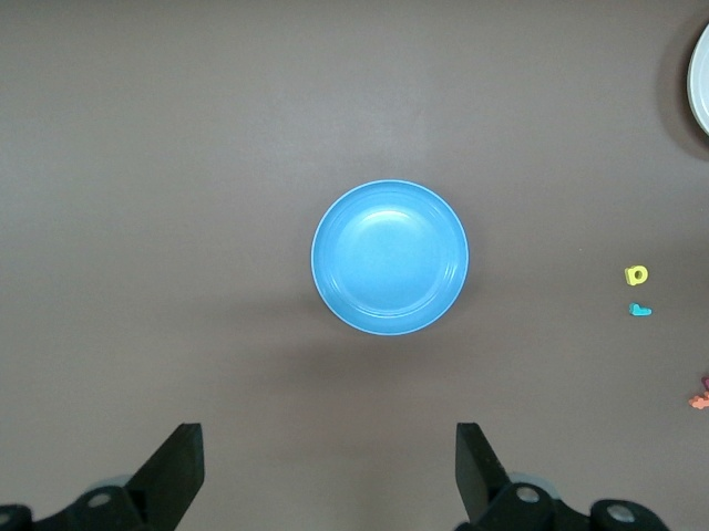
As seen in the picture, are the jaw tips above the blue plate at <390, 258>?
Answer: Nope.
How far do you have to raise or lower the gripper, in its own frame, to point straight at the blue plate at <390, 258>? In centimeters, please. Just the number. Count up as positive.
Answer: 4.3
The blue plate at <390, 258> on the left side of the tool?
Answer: Nope.
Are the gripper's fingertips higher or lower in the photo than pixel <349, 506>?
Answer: Higher.
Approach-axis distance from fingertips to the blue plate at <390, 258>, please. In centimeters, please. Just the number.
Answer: 40.1
